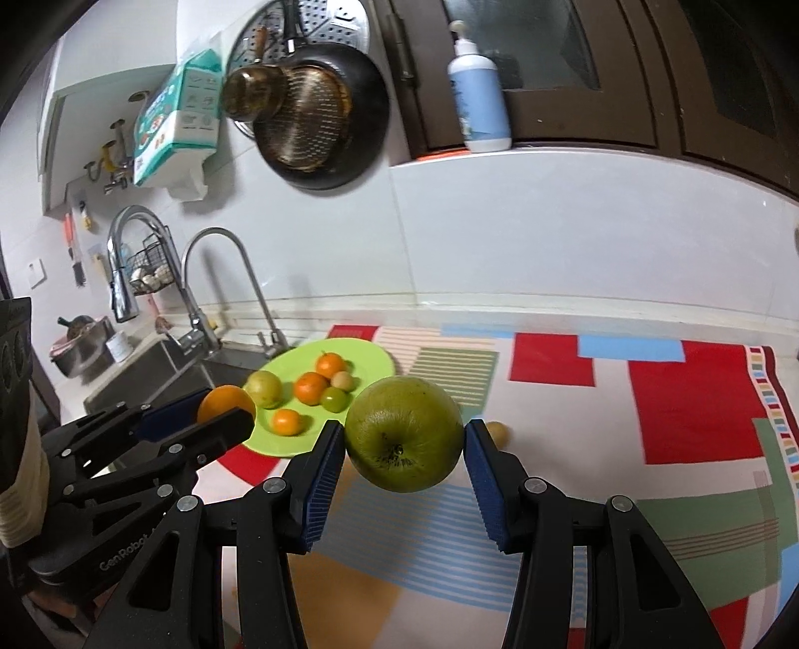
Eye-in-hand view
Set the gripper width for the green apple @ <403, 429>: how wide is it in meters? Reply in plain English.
About 0.044 meters across.

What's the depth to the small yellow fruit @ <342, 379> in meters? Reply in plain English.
Roughly 0.359 meters from the viewpoint.

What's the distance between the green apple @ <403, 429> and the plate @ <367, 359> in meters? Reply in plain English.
Around 0.303 meters, point to point.

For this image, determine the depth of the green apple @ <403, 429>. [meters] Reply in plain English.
About 0.103 meters from the camera.

